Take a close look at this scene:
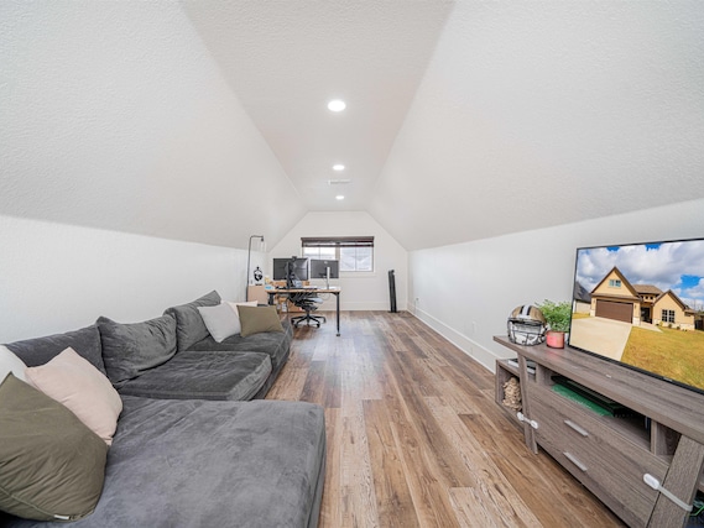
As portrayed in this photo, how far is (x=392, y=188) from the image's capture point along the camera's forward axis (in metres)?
4.10

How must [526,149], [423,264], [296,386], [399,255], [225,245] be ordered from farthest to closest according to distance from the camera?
[399,255]
[423,264]
[225,245]
[296,386]
[526,149]

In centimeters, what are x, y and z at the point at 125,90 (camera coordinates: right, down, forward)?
(-121, -92, 142)

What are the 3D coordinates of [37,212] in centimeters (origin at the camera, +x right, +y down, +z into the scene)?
(-194, -32, 162)

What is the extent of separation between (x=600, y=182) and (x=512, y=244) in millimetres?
1194

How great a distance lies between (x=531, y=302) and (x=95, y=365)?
3.29 meters

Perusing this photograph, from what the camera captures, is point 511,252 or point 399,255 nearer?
point 511,252

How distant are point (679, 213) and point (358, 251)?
573 cm

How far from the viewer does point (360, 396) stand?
2511 millimetres

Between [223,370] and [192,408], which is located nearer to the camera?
[192,408]

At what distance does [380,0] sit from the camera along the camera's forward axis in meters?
1.39

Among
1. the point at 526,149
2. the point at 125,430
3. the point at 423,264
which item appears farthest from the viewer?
the point at 423,264

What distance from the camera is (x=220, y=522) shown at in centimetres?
79

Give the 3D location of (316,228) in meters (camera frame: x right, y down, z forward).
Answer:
(-0.92, -0.89, 6.79)

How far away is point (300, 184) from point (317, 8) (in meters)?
3.17

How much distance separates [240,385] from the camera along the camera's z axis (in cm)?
183

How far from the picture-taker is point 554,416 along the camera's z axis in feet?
5.24

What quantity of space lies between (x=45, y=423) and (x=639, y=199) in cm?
287

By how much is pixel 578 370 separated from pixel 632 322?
1.26ft

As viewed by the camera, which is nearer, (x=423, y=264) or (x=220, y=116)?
(x=220, y=116)

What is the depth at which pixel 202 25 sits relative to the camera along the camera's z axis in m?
1.47

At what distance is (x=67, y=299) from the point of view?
1860 millimetres

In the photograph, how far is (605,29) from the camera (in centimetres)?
110
